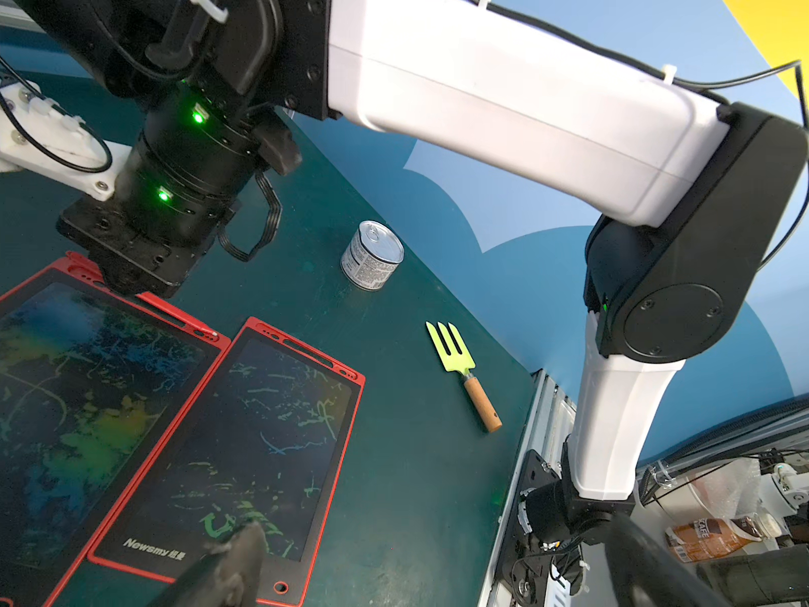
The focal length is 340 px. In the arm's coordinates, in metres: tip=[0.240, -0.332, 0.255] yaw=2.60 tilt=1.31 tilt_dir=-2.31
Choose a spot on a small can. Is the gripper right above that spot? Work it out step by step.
Small can: at (372, 256)
Where the gripper would land: below the image
Error right in the image ≈ 0.024 m
Error up in the image ≈ 0.352 m
Image right, in the arm's axes = (cos(yaw), sin(yaw)) = (cos(2.60), sin(2.60)) = (-0.857, 0.516)
Image up, in the arm's axes = (-sin(yaw), cos(yaw)) = (-0.516, -0.857)
Move = error right × image right + error up × image up = 0.024 × (-0.857, 0.516) + 0.352 × (-0.516, -0.857) = (-0.202, -0.289) m
Target = tip + move = (0.240, -0.332) + (-0.202, -0.289) = (0.038, -0.621) m
Distance to move = √((-0.202)² + (-0.289)²) = 0.353 m
Lined up (within 0.02 m)? 0.353 ≥ 0.02, so no
